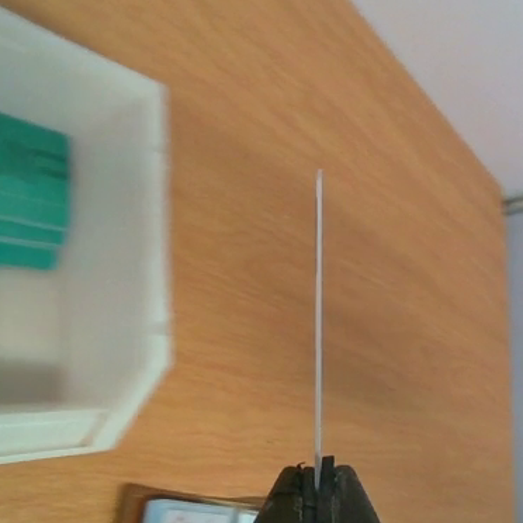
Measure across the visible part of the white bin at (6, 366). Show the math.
Real size ≈ 18.5 cm
Edge pixels: (20, 18), (20, 460)
Size in pixels = 460 − 18 = 442 px
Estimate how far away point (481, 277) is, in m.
0.798
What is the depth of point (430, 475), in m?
0.595
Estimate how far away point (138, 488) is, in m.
0.317
